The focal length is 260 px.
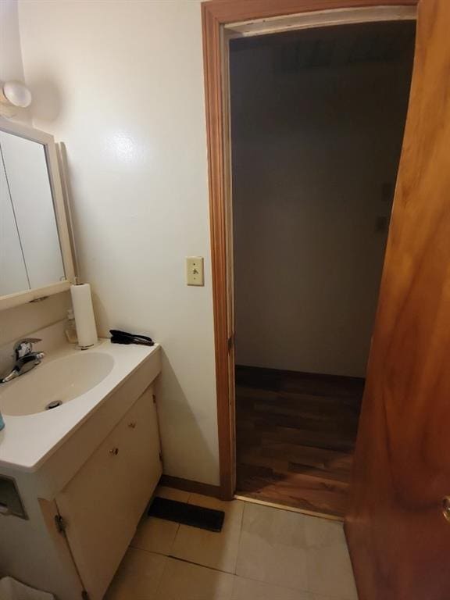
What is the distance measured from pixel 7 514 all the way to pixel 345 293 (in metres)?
2.24

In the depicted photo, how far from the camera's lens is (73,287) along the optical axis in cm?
115

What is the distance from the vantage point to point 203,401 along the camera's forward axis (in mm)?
1265

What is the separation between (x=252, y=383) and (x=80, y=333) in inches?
62.7

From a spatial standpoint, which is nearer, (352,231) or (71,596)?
(71,596)

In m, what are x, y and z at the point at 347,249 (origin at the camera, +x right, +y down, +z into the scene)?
(0.96, -0.40, 2.05)

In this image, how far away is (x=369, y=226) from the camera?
1979mm

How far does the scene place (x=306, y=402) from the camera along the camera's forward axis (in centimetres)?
210

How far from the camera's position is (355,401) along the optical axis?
2088 mm

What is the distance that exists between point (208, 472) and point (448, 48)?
1.78 metres

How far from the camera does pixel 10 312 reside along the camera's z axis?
3.35ft

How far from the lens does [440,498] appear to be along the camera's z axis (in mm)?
545

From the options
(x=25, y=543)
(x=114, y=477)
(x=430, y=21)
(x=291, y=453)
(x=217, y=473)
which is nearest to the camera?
(x=430, y=21)

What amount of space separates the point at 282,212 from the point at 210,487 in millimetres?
1939

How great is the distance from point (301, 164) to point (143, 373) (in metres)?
1.85

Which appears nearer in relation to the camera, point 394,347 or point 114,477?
point 394,347

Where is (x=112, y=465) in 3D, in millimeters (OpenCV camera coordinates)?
(-424, 625, 981)

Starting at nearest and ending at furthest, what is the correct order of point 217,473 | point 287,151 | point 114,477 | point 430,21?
point 430,21 → point 114,477 → point 217,473 → point 287,151

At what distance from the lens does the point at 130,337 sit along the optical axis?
1219mm

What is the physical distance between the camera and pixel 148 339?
48.1 inches

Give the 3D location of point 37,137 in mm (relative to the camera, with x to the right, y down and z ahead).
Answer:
(-724, -628, 1000)

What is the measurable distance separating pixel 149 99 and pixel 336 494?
6.76 feet

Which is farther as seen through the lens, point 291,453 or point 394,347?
point 291,453
